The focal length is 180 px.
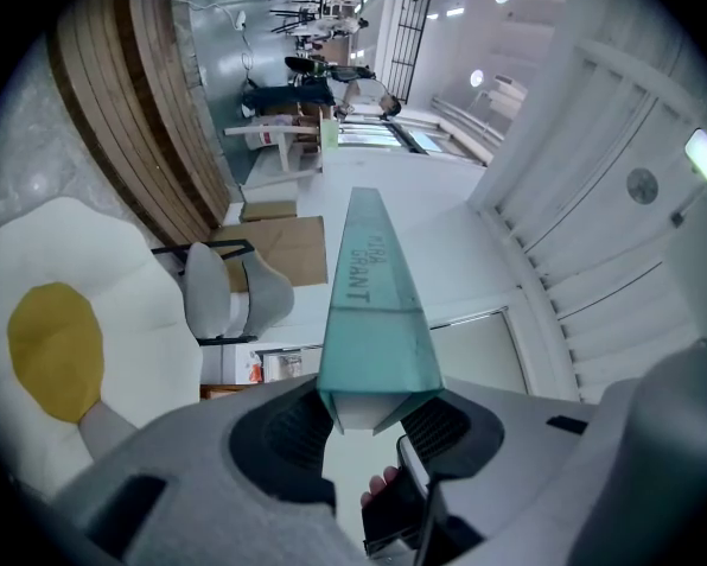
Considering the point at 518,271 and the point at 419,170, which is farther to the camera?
the point at 419,170

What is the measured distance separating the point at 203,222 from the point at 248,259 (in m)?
0.618

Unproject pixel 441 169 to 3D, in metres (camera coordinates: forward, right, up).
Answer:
(2.082, 1.215, 1.602)

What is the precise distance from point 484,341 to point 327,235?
1531 millimetres

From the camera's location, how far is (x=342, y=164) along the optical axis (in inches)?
76.40

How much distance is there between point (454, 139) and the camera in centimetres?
378.8

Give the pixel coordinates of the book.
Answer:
(370, 316)

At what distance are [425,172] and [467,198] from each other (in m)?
0.637

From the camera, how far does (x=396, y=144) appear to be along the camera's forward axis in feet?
10.120

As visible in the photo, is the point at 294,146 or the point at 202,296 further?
the point at 294,146

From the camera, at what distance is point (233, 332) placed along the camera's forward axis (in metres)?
0.975

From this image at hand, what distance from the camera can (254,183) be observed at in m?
1.365

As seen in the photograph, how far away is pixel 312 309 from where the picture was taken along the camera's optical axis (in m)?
1.088

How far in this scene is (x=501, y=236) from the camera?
140.4 cm

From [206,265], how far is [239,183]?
1.013 m

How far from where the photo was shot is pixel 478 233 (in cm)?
151.4

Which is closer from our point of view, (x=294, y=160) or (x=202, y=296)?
(x=202, y=296)

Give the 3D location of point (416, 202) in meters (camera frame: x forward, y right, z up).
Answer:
(1.651, 0.634, 0.820)
